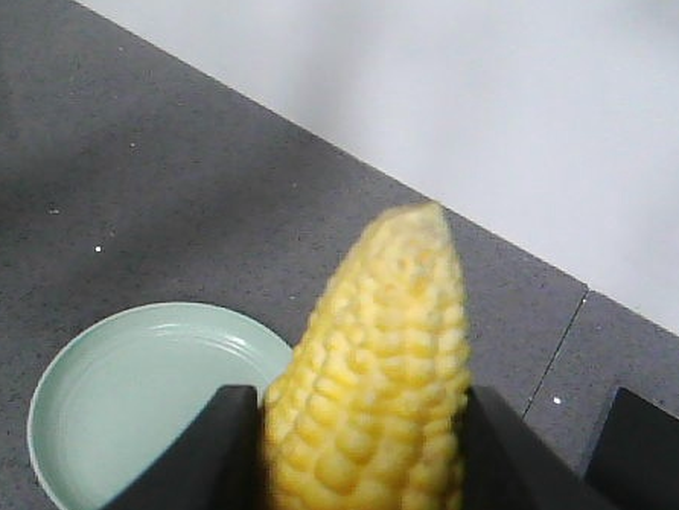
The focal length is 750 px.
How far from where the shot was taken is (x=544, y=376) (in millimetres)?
659

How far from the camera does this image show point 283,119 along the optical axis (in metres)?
0.84

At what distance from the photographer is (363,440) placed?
109 millimetres

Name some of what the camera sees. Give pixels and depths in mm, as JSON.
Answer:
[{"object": "green plate", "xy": [125, 401], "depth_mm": 554}]

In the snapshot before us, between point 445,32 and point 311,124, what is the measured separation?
20.0 cm

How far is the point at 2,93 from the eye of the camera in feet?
2.55

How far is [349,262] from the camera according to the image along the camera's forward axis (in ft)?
0.41

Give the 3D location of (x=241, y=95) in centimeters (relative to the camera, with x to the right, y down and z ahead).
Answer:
(-11.1, -18.2, 85.7)

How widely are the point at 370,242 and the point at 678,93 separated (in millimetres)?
573

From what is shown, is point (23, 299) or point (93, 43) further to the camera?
point (93, 43)

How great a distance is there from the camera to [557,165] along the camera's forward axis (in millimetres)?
699

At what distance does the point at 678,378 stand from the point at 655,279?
0.09 metres

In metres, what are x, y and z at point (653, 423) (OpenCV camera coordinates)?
(0.269, 0.145, 0.641)

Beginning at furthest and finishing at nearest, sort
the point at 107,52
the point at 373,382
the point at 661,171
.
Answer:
the point at 107,52 → the point at 661,171 → the point at 373,382

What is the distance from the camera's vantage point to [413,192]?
801 mm

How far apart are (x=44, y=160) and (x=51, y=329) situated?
20.3 centimetres

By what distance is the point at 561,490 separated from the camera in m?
0.09

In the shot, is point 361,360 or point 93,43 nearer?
point 361,360
